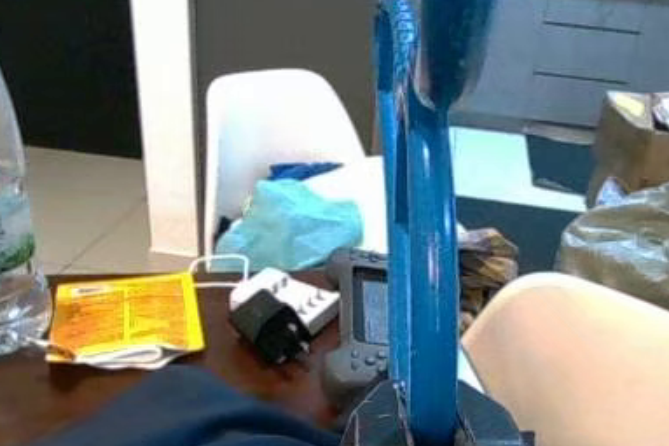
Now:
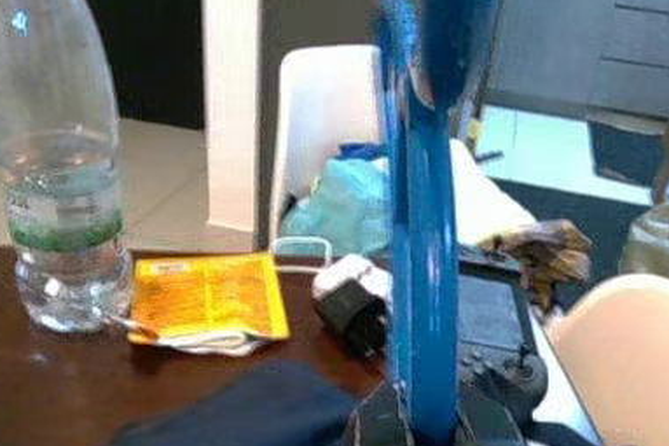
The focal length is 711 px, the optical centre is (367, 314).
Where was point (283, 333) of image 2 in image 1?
[199, 345]
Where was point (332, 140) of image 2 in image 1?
[262, 162]
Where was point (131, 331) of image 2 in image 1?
[48, 351]
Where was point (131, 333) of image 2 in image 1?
[48, 353]
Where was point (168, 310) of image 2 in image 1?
[87, 330]
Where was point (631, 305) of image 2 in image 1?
[537, 302]
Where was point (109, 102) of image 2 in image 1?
[12, 130]
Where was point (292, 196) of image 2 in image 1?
[225, 218]
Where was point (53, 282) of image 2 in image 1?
out of view
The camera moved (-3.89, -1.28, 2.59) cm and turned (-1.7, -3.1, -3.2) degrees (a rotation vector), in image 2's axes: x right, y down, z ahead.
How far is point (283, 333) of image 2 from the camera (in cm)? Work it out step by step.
Same point in image 1: (199, 345)
Lens distortion: small
Without the rotation = (199, 345) rotated by (1.7, 3.1, 3.2) degrees = (238, 315)
Parallax in x = 238 - 283 = -45 px
Pixels from centre = 238 - 367 = -129 px
Depth = (focal length * move right - pixels from centre * move ahead) / parallax = (711 * (-3.89) - (-129) * 2.59) / (-45) = (-2765.79 - (-334.11)) / (-45) = -2431.68 / (-45) = 54.0 cm
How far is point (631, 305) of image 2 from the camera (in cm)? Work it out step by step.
Same point in image 1: (537, 302)
Lens distortion: small
Without the rotation = (537, 302) rotated by (1.7, 3.1, 3.2) degrees = (579, 291)
Parallax in x = 579 - 631 = -52 px
Pixels from centre = 579 - 367 = 212 px
Depth = (focal length * move right - pixels from centre * move ahead) / parallax = (711 * (-3.89) - 212 * 2.59) / (-52) = (-2765.79 - 549.08) / (-52) = -3314.87 / (-52) = 63.7 cm
